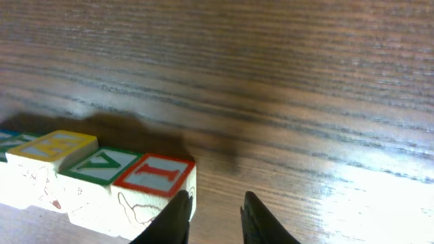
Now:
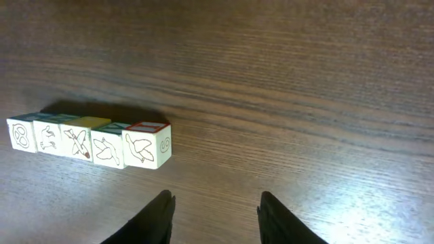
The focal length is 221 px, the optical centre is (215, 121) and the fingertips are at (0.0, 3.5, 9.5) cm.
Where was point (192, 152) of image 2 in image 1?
[232, 203]
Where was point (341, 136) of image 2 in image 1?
out of view
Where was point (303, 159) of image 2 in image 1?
out of view
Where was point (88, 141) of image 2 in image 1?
[55, 184]
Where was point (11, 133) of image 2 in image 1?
out of view
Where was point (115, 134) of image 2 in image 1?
[100, 185]
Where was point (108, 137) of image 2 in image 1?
[87, 188]
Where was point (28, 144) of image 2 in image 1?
out of view
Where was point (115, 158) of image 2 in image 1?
[103, 221]
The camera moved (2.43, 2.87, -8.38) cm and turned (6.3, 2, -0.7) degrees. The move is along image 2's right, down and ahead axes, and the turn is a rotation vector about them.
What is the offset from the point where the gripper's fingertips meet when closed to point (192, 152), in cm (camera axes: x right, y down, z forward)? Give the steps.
Same point in image 1: (232, 203)
Lens distortion: small
Corrected for the turn = (232, 203) rotated by (-6.3, -2, 0.7) degrees = (224, 232)
Disparity in y = 232 - 152 = 80 px
Pixels from centre = 232 - 121 = 111 px
Depth = (focal length * move down - pixels from centre * move ahead) / disparity = (221 * 2.87 - 111 * (-8.38)) / 80 = (634.27 - (-930.18)) / 80 = 1564.45 / 80 = 19.6 cm
Right of the camera = (x - centre x) * depth / focal length = (192 - 215) * 19.6 / 221 = -2.0 cm
Down from the camera = (y - centre y) * depth / focal length = (152 - 121) * 19.6 / 221 = 2.7 cm
From the fingertips = (right, down, depth) - fingertips = (-2.0, 2.7, 19.6) - (0.0, 3.5, 9.5) = (-2.0, -0.8, 10.1) cm
Would closing now pinch that exact spot? no
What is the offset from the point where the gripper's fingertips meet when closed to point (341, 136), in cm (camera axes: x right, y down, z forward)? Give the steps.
Same point in image 1: out of view, so can't triangulate
Depth ≈ 16.2 cm
Right of the camera ≈ 9.4 cm
Down from the camera ≈ 1.1 cm
From the fingertips = (right, down, depth) - fingertips = (9.4, 1.1, 16.2) - (0.0, 3.5, 9.5) = (9.4, -2.4, 6.7) cm
Would closing now pinch that exact spot? no
